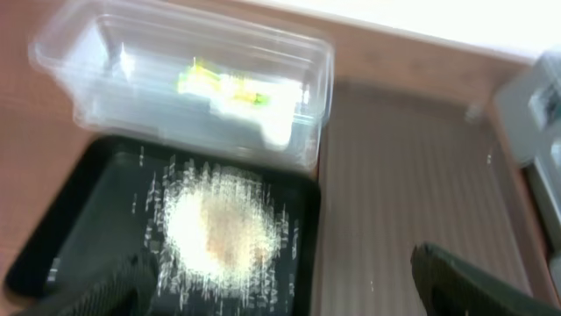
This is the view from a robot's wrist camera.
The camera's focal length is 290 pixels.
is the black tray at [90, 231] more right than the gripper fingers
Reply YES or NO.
NO
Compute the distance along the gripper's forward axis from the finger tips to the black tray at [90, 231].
approx. 0.167 m
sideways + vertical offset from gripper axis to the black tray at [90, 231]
0.206 m to the left and 0.132 m down
